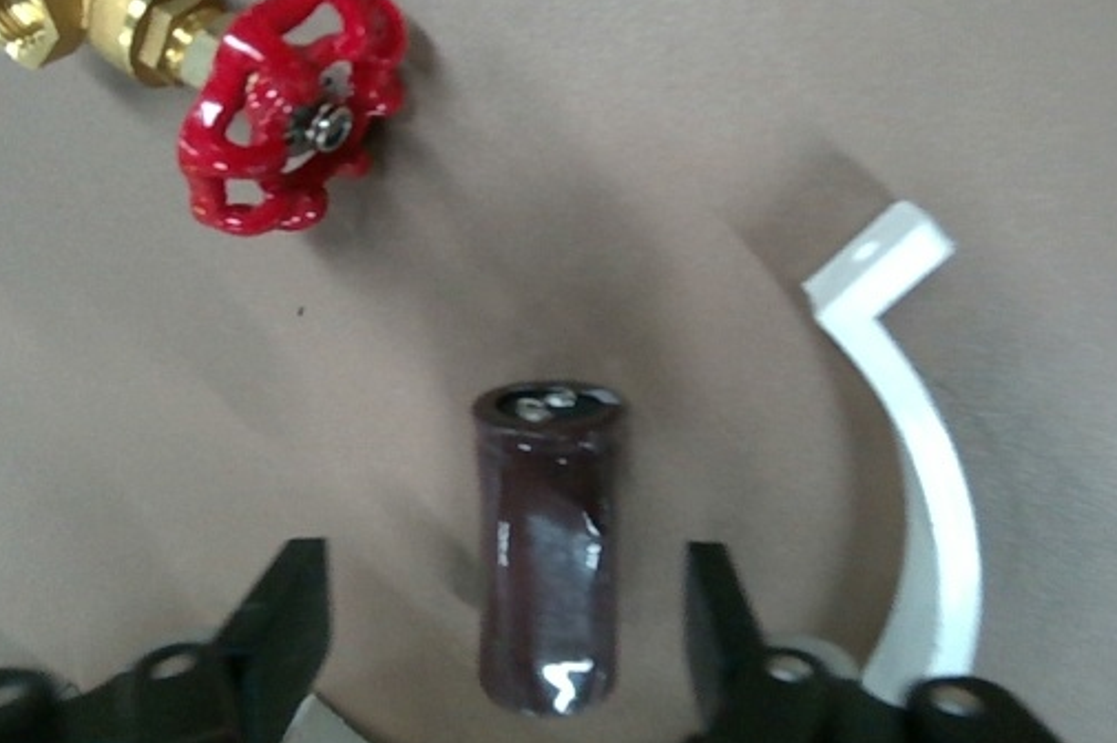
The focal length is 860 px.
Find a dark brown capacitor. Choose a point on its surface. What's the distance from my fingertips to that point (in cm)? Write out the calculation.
Where the fingertips would meet: at (504, 607), depth ~ 16.4 cm
Dark brown capacitor: at (547, 434), depth ~ 16.3 cm
Forward = object depth - fingertip depth = 16.3 - 16.4 = -0.1 cm
Right of the fingertips ~ 0.8 cm
Down from the fingertips ~ -3.4 cm
Total distance = sqrt(forward**2 + right**2 + down**2) = sqrt((-0.1)**2 + 0.8**2 + (-3.4)**2) = 3.5 cm
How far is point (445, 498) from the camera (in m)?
0.194
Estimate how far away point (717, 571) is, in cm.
14.3
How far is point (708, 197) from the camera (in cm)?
17.3
